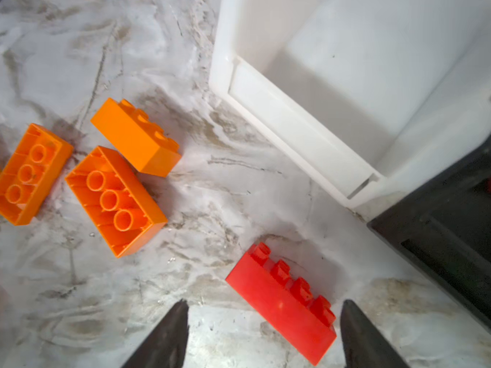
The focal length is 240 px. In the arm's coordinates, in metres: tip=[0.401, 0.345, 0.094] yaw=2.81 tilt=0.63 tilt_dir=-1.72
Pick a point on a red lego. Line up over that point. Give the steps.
Red lego: at (280, 298)
Spot straight below the gripper: (272, 284)
Offset right in the image ~ 0.004 m
Offset up in the image ~ -0.007 m
Image right, in the arm's axes = (cos(yaw), sin(yaw)) = (cos(2.81), sin(2.81)) = (-0.946, 0.326)
Image up, in the arm's axes = (-sin(yaw), cos(yaw)) = (-0.326, -0.946)
Move = offset right * image right + offset up * image up = 0.004 * (-0.946, 0.326) + (-0.007) * (-0.326, -0.946) = (-0.002, 0.008) m
New position = tip + move = (0.401, 0.345) + (-0.002, 0.008) = (0.399, 0.353) m
Distance to move = sqrt((-0.002)**2 + 0.008**2) = 0.008 m
Lined up already (within 0.02 m)? 0.008 < 0.02, so yes
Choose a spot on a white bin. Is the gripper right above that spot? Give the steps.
White bin: at (375, 62)
Spot straight below the gripper: (272, 284)
Offset right in the image ~ 0.071 m
Offset up in the image ~ 0.132 m
Image right, in the arm's axes = (cos(yaw), sin(yaw)) = (cos(2.81), sin(2.81)) = (-0.946, 0.326)
Image up, in the arm's axes = (-sin(yaw), cos(yaw)) = (-0.326, -0.946)
Move = offset right * image right + offset up * image up = 0.071 * (-0.946, 0.326) + 0.132 * (-0.326, -0.946) = (-0.110, -0.102) m
New position = tip + move = (0.401, 0.345) + (-0.110, -0.102) = (0.291, 0.243) m
Distance to move = sqrt((-0.110)**2 + (-0.102)**2) = 0.150 m
Lined up (within 0.02 m)? 0.150 >= 0.02, so no
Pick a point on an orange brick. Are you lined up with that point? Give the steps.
Orange brick: at (31, 171)
Spot straight below the gripper: (272, 284)
Offset right in the image ~ -0.182 m
Offset up in the image ~ 0.067 m
Image right, in the arm's axes = (cos(yaw), sin(yaw)) = (cos(2.81), sin(2.81)) = (-0.946, 0.326)
Image up, in the arm's axes = (-sin(yaw), cos(yaw)) = (-0.326, -0.946)
Move = offset right * image right + offset up * image up = -0.182 * (-0.946, 0.326) + 0.067 * (-0.326, -0.946) = (0.150, -0.123) m
New position = tip + move = (0.401, 0.345) + (0.150, -0.123) = (0.551, 0.222) m
Distance to move = sqrt(0.150**2 + (-0.123)**2) = 0.194 m
Lined up (within 0.02 m)? 0.194 >= 0.02, so no
